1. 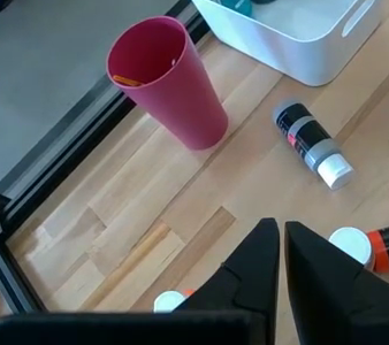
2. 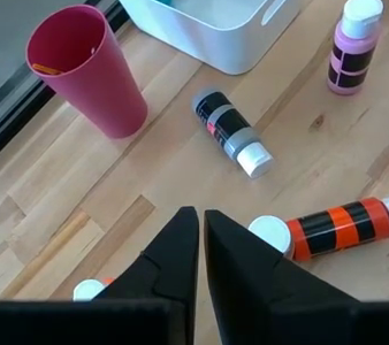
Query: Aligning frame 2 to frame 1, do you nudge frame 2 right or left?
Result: right
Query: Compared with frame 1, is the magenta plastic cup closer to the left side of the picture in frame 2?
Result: yes
